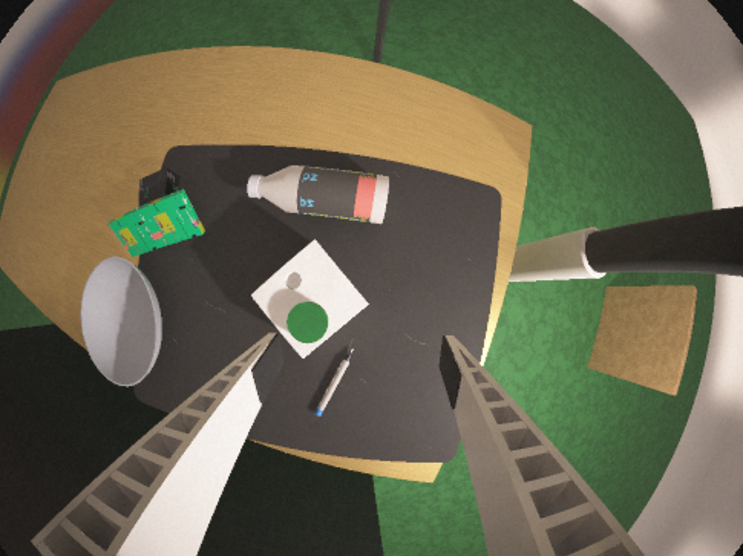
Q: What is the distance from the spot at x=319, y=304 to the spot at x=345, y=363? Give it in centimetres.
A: 10 cm
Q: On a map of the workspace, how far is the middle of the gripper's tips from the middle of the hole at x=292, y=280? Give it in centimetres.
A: 7 cm
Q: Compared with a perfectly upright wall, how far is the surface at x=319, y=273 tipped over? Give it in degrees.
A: 90 degrees
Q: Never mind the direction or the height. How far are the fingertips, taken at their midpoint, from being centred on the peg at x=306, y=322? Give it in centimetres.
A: 5 cm
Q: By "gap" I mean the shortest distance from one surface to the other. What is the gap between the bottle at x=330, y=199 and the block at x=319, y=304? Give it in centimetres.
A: 4 cm
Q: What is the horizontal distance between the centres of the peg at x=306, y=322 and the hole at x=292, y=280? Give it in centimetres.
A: 5 cm
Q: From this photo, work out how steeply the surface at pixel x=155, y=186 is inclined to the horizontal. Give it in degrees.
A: 0 degrees
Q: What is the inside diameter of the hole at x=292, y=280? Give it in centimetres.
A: 2 cm
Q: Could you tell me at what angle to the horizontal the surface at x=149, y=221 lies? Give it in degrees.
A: 52 degrees
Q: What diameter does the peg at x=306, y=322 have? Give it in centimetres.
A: 4 cm
